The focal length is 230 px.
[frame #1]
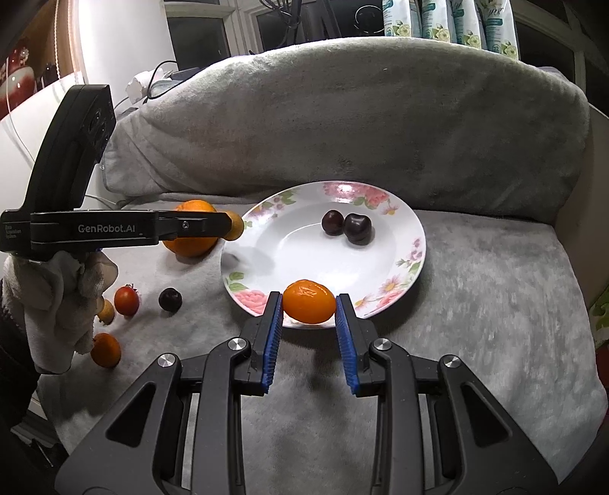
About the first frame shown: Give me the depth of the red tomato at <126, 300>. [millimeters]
Along the camera's viewing axis, the red tomato at <126, 300> is 195 mm out.
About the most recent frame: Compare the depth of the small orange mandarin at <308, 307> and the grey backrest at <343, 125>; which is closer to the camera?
Of the small orange mandarin at <308, 307> and the grey backrest at <343, 125>, the one in front from the camera's view is the small orange mandarin.
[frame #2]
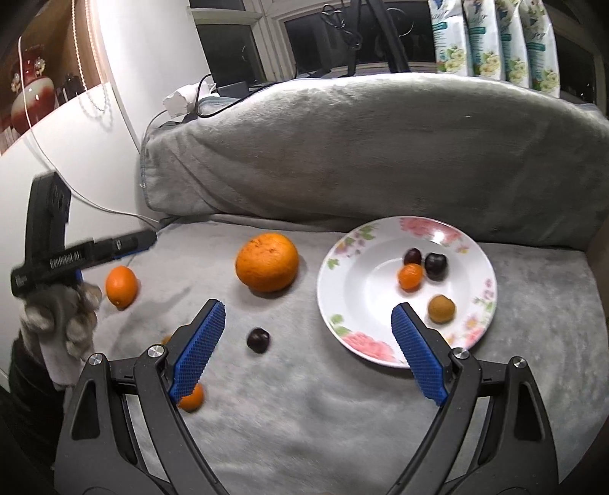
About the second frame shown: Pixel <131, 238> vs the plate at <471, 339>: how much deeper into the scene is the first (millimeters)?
The depth of pixel <131, 238> exceeds that of the plate at <471, 339> by 24 mm.
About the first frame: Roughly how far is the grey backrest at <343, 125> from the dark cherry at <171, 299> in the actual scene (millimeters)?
The 3D distance between the grey backrest at <343, 125> and the dark cherry at <171, 299> comes to 242 mm.
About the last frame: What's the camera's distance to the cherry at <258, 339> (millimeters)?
The estimated depth of the cherry at <258, 339> from the camera is 209 mm.
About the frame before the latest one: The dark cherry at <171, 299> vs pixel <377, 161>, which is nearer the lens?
When the dark cherry at <171, 299> and pixel <377, 161> are compared by distance to the camera, the closer is the dark cherry at <171, 299>.
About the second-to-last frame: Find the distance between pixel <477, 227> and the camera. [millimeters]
The photo places pixel <477, 227> at a depth of 209 mm.
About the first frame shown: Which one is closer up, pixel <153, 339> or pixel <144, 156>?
For pixel <153, 339> versus pixel <144, 156>, closer to the camera is pixel <153, 339>.
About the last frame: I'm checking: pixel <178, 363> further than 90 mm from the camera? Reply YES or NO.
NO
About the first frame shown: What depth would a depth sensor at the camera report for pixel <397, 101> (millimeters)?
The distance from the camera to pixel <397, 101> is 183 mm.
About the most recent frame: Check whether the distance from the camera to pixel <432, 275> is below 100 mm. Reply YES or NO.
NO
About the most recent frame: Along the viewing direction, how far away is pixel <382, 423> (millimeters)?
The camera sees pixel <382, 423> at a depth of 137 mm.
